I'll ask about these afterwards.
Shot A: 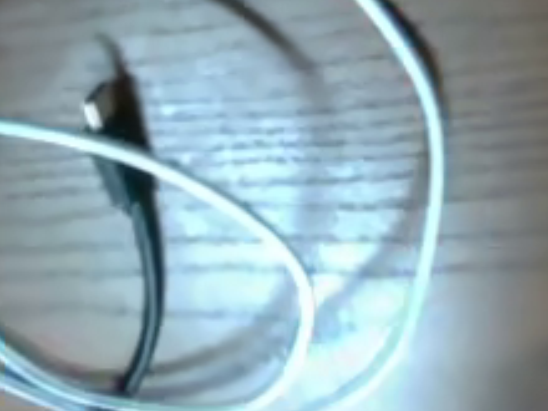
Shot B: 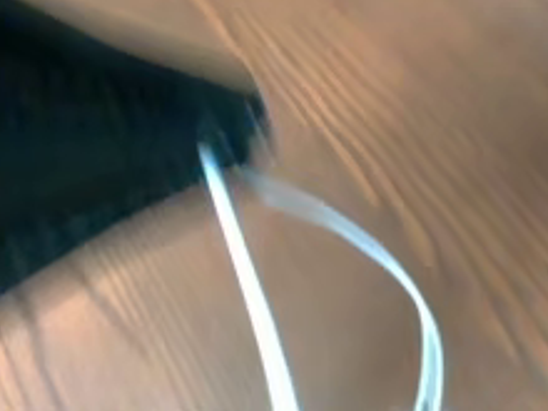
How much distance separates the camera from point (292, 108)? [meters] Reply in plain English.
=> The depth of point (292, 108) is 0.593 m.
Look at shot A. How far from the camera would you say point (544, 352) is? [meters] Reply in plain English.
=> Along the camera's viewing axis, point (544, 352) is 0.214 m out.
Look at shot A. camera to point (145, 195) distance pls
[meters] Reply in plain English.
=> The range from the camera to point (145, 195) is 0.197 m.
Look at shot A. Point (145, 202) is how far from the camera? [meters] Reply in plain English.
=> From the lens, point (145, 202) is about 0.197 m away.
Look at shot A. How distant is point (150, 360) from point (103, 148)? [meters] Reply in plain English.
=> Measured point to point, point (103, 148) and point (150, 360) are 0.065 m apart.
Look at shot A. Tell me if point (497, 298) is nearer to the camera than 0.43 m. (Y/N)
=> Y
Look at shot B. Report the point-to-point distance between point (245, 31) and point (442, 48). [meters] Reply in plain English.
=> Measured point to point, point (245, 31) and point (442, 48) are 0.155 m apart.
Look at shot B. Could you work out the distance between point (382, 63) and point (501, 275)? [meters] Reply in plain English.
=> Point (501, 275) lies at a distance from point (382, 63) of about 0.184 m.
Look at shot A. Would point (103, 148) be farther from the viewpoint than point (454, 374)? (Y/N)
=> N
